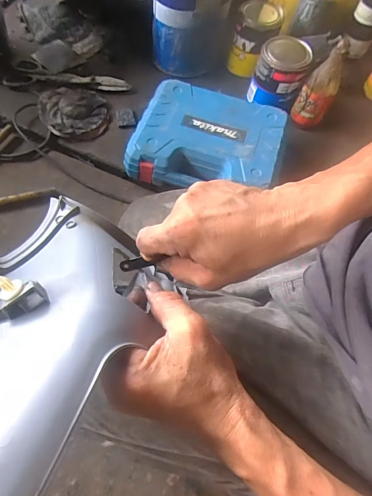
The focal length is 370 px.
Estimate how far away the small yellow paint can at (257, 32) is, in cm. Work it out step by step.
Edges: (264, 0), (246, 78)
True span: about 19.2 cm
Span in pixels = sqrt((264 - 246)^2 + (78 - 0)^2) = 80 px
Depth = focal length * true span / span in pixels = 370 * 19.2 / 80 = 88.8 cm
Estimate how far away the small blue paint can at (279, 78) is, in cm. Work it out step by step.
Edges: (293, 36), (270, 105)
True span: about 16.0 cm
Span in pixels = sqrt((293 - 270)^2 + (105 - 36)^2) = 73 px
Depth = focal length * true span / span in pixels = 370 * 16.0 / 73 = 81.1 cm
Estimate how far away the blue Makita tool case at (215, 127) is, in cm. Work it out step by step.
Edges: (130, 136), (285, 136)
True span: about 31.6 cm
Span in pixels = 285 - 130 = 155 px
Depth = focal length * true span / span in pixels = 370 * 31.6 / 155 = 75.4 cm
